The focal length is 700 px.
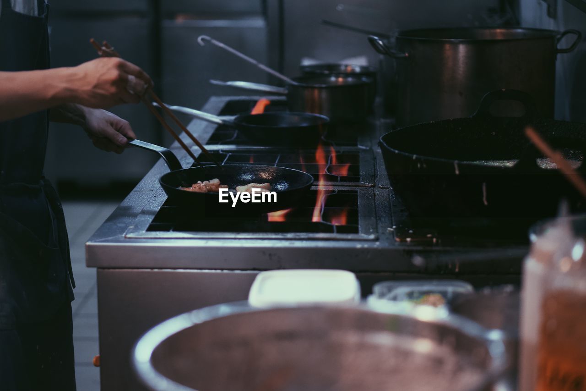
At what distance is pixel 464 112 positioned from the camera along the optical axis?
183 cm

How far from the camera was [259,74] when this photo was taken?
166 inches

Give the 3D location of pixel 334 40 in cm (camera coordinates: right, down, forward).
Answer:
(21, -77, 348)

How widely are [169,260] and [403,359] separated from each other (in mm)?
661

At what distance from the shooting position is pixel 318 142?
2109 millimetres

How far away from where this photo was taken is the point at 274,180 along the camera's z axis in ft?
5.40

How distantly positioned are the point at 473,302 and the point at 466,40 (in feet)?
3.47

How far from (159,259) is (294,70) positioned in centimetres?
238

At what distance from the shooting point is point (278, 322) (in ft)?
2.48

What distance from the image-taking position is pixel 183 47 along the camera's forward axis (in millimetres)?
4262

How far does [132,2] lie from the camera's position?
14.0 feet

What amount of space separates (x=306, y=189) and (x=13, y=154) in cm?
69

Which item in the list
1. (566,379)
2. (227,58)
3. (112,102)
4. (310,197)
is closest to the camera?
(566,379)

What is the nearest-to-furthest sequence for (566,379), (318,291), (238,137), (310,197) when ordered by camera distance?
(566,379) < (318,291) < (310,197) < (238,137)

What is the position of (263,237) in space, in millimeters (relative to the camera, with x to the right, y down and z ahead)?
(-56, 77, 1310)

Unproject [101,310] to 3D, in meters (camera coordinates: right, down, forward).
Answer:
(-0.36, 0.22, 1.33)

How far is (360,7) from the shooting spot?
3504 millimetres

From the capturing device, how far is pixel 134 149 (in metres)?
4.45

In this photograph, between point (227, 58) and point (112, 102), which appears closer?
point (112, 102)

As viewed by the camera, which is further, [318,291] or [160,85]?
[160,85]

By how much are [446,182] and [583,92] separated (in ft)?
3.20

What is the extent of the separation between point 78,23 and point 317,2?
1615mm

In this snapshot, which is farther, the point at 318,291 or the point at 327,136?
the point at 327,136
